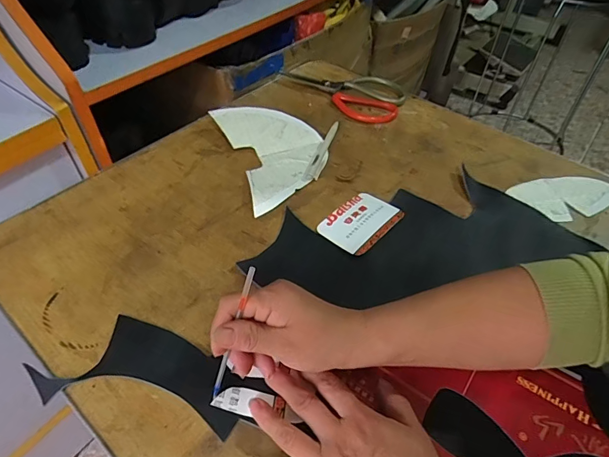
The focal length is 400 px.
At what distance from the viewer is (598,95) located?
175.0 cm

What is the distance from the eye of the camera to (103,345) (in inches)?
13.61

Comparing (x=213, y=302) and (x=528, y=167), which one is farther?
(x=528, y=167)

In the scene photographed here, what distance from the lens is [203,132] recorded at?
1.842 ft

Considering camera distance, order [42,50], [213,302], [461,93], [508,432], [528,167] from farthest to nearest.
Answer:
[461,93] > [528,167] > [42,50] > [213,302] > [508,432]

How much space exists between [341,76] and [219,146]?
0.912 feet

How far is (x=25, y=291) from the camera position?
0.379 m

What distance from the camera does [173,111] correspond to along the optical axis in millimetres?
758

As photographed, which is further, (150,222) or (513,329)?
(150,222)

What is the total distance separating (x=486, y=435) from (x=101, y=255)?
1.274ft

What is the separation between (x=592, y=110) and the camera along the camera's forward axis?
1674mm

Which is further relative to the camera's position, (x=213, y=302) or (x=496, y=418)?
(x=213, y=302)

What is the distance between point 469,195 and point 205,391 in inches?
14.66

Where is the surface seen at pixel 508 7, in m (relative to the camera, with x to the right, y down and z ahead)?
(0.924, -0.997, 1.885)

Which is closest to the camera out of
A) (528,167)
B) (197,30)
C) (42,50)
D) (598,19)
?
(42,50)

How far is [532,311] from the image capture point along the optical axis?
0.952ft

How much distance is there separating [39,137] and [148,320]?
0.252m

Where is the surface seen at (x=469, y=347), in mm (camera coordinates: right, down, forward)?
(122, 88, 298)

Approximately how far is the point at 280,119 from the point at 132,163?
20.4 cm

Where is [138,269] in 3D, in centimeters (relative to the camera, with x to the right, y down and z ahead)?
(-16.8, 4.1, 40.2)

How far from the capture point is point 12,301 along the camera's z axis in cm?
37.1

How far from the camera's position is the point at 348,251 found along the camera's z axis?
422mm

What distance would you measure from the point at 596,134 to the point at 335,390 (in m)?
1.714
